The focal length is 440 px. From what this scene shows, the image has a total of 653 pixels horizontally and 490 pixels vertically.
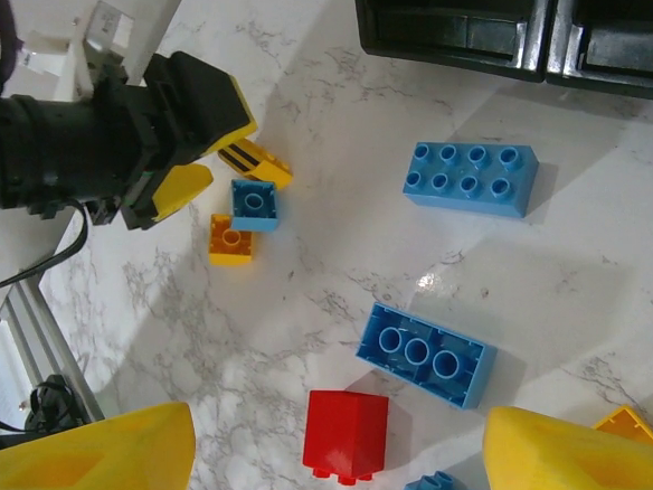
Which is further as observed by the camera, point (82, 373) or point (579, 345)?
point (82, 373)

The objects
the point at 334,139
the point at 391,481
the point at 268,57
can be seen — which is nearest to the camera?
the point at 391,481

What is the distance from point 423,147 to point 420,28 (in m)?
0.067

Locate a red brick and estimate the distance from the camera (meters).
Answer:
[346, 432], 0.215 meters

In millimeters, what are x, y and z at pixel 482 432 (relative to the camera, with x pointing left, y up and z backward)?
(-75, -90, -207)

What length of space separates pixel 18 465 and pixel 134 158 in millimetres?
203

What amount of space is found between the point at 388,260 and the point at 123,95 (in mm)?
173

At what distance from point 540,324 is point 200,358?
24.6 cm

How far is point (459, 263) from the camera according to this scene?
237mm

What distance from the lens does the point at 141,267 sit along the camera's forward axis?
1.391ft

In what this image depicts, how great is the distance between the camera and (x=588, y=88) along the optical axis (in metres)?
0.195

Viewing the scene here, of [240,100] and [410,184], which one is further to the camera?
[240,100]

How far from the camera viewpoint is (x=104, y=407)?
401 mm

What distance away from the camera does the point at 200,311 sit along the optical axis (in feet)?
1.166

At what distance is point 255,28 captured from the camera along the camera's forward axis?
41.8cm

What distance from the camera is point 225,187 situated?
38.0 cm

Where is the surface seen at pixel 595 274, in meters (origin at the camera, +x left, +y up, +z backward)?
(-0.123, -0.014, -0.197)

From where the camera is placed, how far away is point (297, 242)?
312 millimetres
